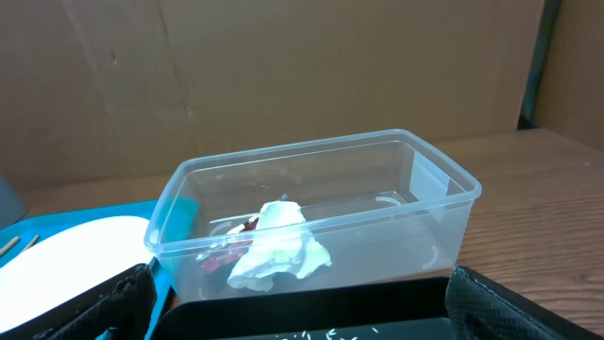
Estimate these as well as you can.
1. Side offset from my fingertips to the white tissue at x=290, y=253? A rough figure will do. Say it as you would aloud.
left by ten millimetres
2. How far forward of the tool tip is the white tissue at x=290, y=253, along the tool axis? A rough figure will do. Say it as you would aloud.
one hundred fifty-six millimetres
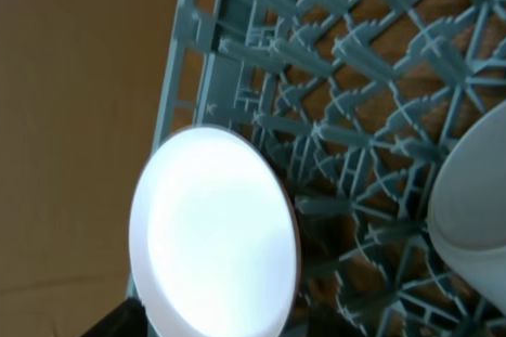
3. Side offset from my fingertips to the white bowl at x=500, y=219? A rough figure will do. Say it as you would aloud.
right by one hundred seventeen millimetres
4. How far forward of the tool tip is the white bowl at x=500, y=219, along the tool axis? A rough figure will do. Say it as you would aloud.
fifty-seven millimetres
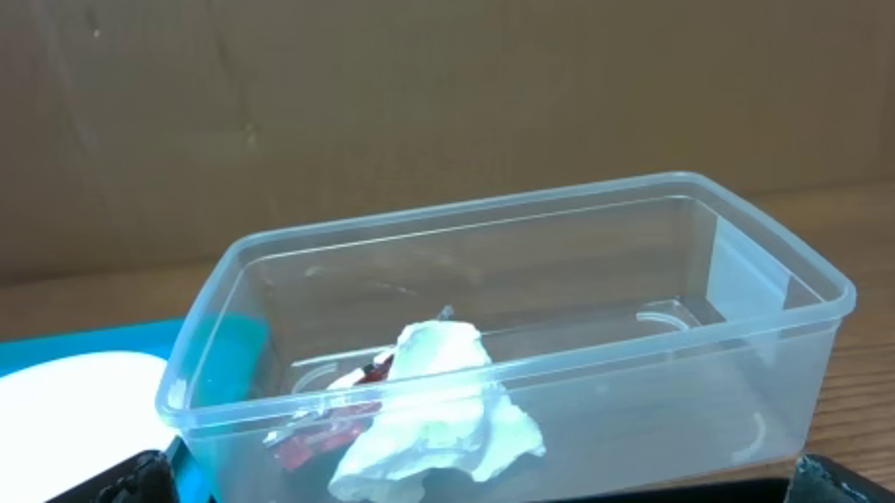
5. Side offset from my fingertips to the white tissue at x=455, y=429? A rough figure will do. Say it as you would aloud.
left by eleven millimetres
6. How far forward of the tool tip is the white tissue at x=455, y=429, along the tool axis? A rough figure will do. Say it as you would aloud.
one hundred fifty-six millimetres
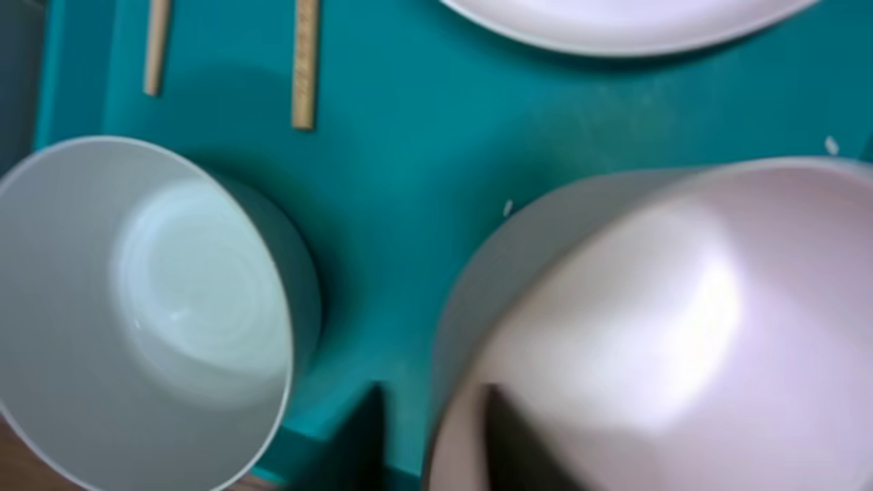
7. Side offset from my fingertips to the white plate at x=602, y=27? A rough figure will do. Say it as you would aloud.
right by fifty-three millimetres
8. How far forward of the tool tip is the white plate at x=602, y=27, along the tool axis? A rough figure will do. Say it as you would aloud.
eighty-four millimetres
